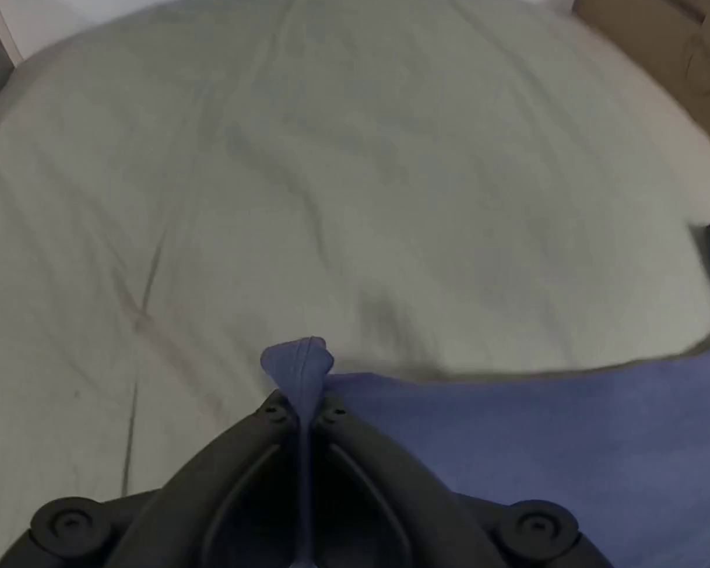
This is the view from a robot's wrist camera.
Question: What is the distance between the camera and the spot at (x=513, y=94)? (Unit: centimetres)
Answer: 25.7cm.

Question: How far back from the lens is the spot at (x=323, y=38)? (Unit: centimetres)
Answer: 29.5cm.

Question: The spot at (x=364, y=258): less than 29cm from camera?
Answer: Yep.

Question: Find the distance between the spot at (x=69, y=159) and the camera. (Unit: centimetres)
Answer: 20.3cm.

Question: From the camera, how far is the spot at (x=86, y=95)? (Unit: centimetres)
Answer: 25.8cm.

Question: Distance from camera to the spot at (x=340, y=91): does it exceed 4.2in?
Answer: Yep.

